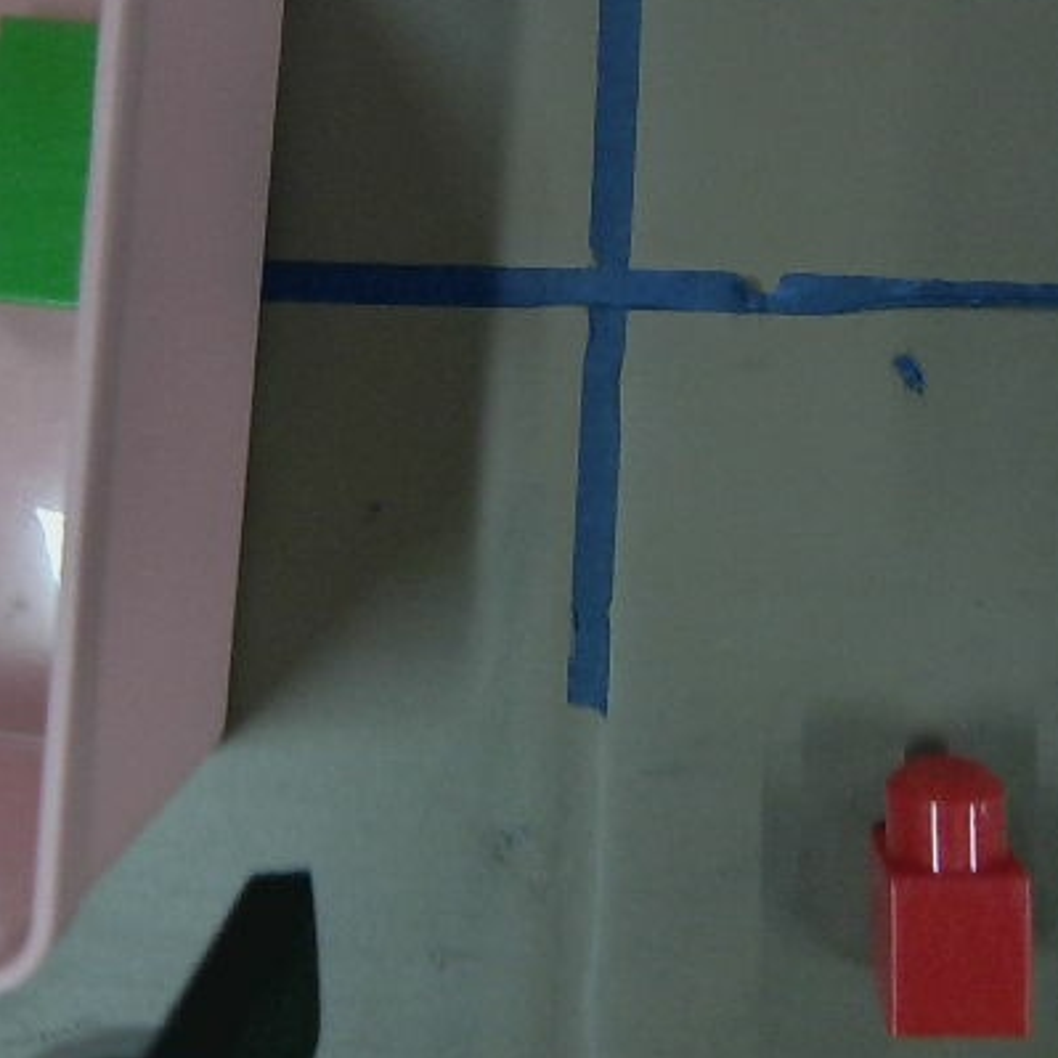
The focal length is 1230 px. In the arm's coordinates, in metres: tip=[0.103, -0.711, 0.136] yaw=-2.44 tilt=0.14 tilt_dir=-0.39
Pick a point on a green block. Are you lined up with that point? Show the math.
Green block: at (9, 96)
Spot straight below the gripper: (688, 698)
Error right in the image ~ -0.146 m
Error up in the image ~ 0.140 m
Image right, in the arm's axes = (cos(yaw), sin(yaw)) = (cos(-2.44), sin(-2.44)) = (-0.764, -0.645)
Image up, in the arm's axes = (-sin(yaw), cos(yaw)) = (0.645, -0.764)
Move = error right * image right + error up * image up = -0.146 * (-0.764, -0.645) + 0.140 * (0.645, -0.764) = (0.202, -0.013) m
Target = tip + move = (0.103, -0.711) + (0.202, -0.013) = (0.305, -0.724) m
Distance to move = sqrt(0.202**2 + (-0.013)**2) = 0.202 m
Lined up (within 0.02 m)? 0.202 >= 0.02, so no
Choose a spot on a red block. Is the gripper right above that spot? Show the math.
Red block: at (950, 892)
Spot straight below the gripper: (688, 698)
Error right in the image ~ 0.056 m
Error up in the image ~ -0.039 m
Image right, in the arm's axes = (cos(yaw), sin(yaw)) = (cos(-2.44), sin(-2.44)) = (-0.764, -0.645)
Image up, in the arm's axes = (-sin(yaw), cos(yaw)) = (0.645, -0.764)
Move = error right * image right + error up * image up = 0.056 * (-0.764, -0.645) + (-0.039) * (0.645, -0.764) = (-0.068, -0.006) m
Target = tip + move = (0.103, -0.711) + (-0.068, -0.006) = (0.035, -0.717) m
Distance to move = sqrt((-0.068)**2 + (-0.006)**2) = 0.068 m
Lined up (within 0.02 m)? 0.068 >= 0.02, so no
